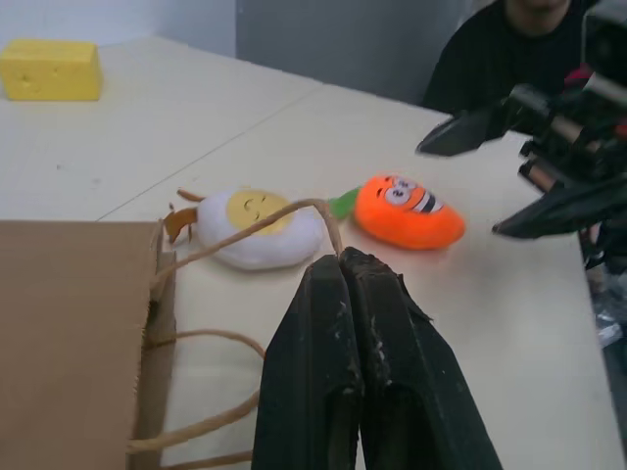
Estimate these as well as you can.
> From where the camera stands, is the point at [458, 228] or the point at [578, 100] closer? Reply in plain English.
The point at [578, 100] is nearer the lens.
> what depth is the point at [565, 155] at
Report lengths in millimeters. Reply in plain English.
Estimated at 218 millimeters.
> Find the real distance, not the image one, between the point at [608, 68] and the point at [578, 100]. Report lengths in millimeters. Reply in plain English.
About 20 millimeters, straight-line.
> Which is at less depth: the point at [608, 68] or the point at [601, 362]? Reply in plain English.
Going with the point at [608, 68].
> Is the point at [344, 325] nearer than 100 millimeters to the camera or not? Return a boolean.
true
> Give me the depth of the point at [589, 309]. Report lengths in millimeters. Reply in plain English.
310 millimeters or so.
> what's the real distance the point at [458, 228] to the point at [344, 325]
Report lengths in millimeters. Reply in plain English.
The distance is about 276 millimeters.
